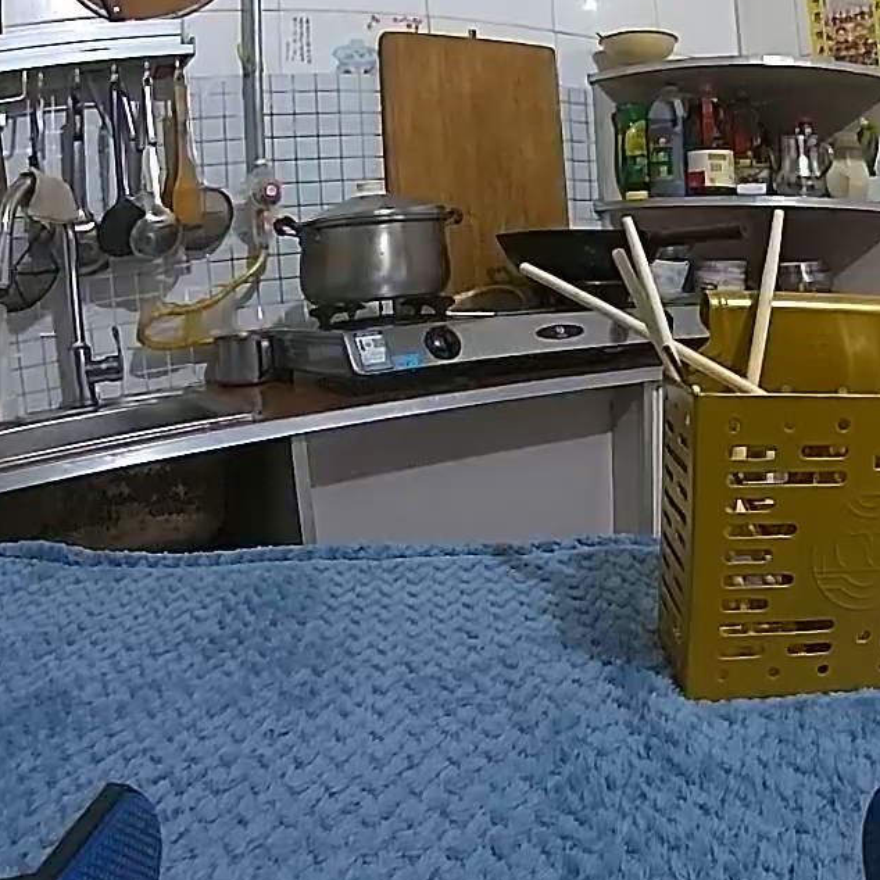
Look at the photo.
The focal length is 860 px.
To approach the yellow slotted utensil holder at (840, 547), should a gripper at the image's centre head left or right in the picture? right
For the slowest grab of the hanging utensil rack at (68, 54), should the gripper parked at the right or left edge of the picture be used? right
